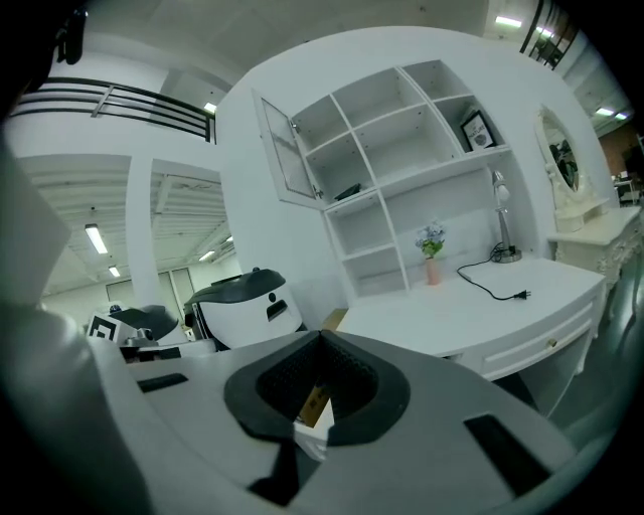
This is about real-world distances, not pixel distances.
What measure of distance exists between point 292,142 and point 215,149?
162.9 cm

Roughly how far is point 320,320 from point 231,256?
16.142ft

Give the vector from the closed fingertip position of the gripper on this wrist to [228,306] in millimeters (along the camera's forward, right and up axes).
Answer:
(499, -412, -175)

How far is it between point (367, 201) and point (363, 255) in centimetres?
32.8

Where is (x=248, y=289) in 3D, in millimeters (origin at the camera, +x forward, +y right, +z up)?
(679, -353, -160)

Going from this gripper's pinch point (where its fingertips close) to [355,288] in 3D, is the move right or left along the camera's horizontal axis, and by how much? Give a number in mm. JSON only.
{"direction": "right", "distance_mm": 187}

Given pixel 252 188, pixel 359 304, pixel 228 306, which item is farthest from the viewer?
pixel 252 188

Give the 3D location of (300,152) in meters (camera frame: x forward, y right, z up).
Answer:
(0.684, -0.109, 0.529)

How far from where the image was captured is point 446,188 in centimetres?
64.7

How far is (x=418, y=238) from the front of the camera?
0.588 m

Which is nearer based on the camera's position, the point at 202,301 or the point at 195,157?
the point at 202,301

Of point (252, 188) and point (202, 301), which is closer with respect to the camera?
point (202, 301)

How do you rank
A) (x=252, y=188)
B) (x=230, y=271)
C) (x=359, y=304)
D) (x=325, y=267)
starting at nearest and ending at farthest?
(x=359, y=304)
(x=325, y=267)
(x=252, y=188)
(x=230, y=271)

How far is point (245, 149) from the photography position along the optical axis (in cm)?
121.9

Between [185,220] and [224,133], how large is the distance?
2085mm

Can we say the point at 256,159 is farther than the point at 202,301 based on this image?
Yes

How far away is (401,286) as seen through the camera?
0.750 m

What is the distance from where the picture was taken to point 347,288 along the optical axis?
73.0 centimetres

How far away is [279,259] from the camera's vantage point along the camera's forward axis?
120.2cm

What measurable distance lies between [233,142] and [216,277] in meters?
5.566

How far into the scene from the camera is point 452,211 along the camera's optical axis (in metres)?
0.653

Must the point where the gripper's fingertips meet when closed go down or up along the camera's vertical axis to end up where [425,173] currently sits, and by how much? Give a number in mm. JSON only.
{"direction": "up", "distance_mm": 400}

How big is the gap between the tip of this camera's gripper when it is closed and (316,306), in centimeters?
105.6

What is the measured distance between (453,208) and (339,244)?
25.89 inches

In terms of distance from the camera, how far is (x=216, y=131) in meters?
1.444

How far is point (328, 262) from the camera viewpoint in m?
1.014

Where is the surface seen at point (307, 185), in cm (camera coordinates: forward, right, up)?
(64.1, -6.4, 31.4)
